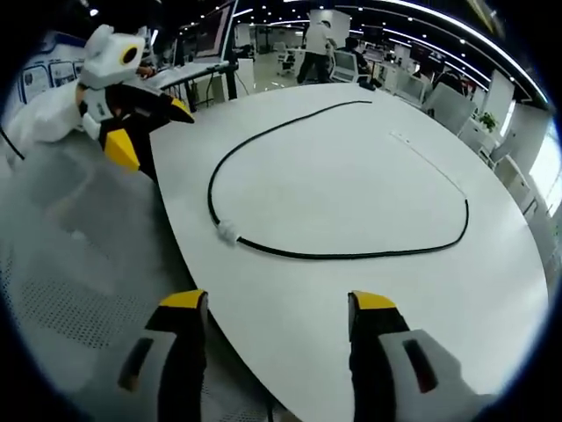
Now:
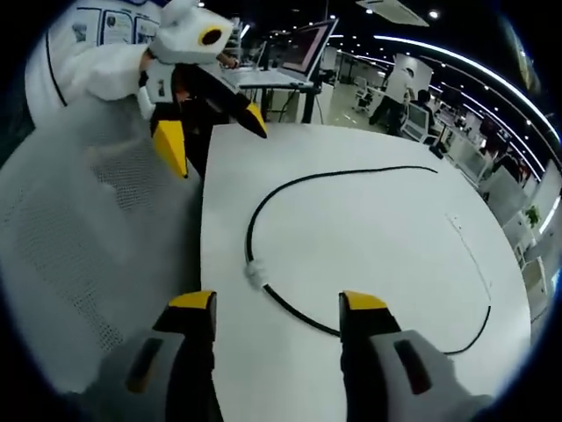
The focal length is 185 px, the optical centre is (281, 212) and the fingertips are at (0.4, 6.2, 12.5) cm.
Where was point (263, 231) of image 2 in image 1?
[222, 196]
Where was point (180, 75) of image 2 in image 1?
[110, 96]
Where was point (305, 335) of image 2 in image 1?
[293, 268]
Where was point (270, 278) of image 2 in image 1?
[240, 230]
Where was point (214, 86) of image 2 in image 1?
[140, 95]
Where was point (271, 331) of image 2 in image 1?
[258, 274]
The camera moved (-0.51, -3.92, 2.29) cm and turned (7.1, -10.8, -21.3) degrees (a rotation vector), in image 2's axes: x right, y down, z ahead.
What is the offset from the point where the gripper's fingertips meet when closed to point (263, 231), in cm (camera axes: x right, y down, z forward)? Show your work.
Same point in image 1: (222, 196)
Lens distortion: too large to triangulate
Depth by eye ≈ 26.3 cm
Right of the camera = (x − centre x) × depth / focal length = (263 − 281) × 26.3 / 185 = -2.6 cm
Down from the camera = (y − centre y) × depth / focal length = (231 − 212) × 26.3 / 185 = 2.7 cm
From the fingertips = (right, down, depth) − fingertips = (-2.6, 2.7, 26.3) − (0.4, 6.2, 12.5) = (-3.0, -3.5, 13.8) cm
Between the fingers? no
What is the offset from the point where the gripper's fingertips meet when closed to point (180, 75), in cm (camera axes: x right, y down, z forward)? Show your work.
Same point in image 1: (110, 96)
Lens distortion: too large to triangulate
Depth by eye ≈ 14.3 cm
Right of the camera ≈ -11.4 cm
Down from the camera ≈ -15.5 cm
From the fingertips = (right, down, depth) − fingertips = (-11.4, -15.5, 14.3) − (0.4, 6.2, 12.5) = (-11.8, -21.7, 1.8) cm
Between the fingers? no
